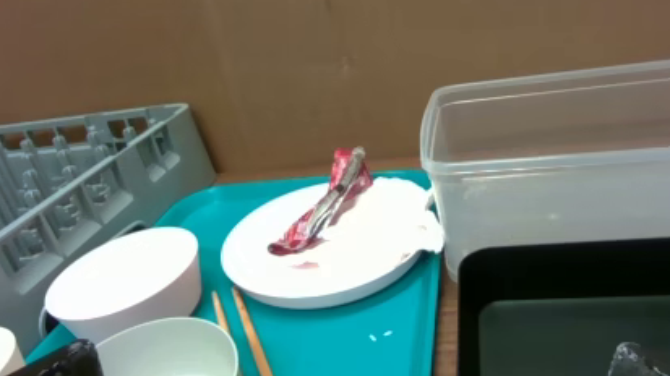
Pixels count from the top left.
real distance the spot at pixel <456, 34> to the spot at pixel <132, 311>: 417 mm.
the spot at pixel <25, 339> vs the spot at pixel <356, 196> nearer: The spot at pixel <25, 339>.
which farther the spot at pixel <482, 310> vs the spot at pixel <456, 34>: The spot at pixel <456, 34>.
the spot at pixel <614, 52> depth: 531 mm.
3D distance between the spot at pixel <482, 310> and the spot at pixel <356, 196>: 191 mm.
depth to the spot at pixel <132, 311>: 379 mm.
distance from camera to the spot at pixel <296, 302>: 404 mm.
